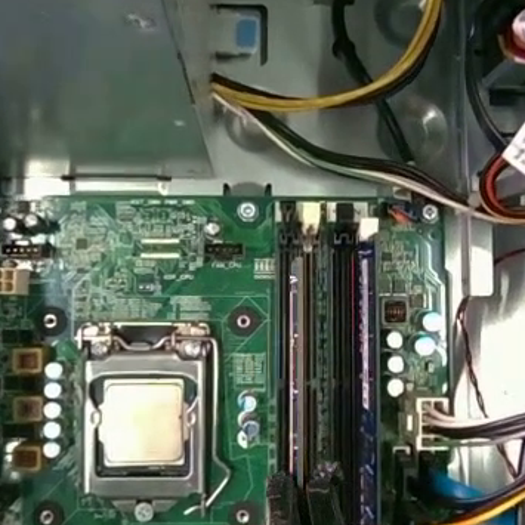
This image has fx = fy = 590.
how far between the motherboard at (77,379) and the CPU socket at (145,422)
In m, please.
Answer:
About 0.031 metres
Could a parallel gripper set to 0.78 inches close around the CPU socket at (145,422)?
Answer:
No
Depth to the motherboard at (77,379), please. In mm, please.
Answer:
About 225 millimetres
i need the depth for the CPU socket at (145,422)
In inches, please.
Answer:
About 8.7 inches
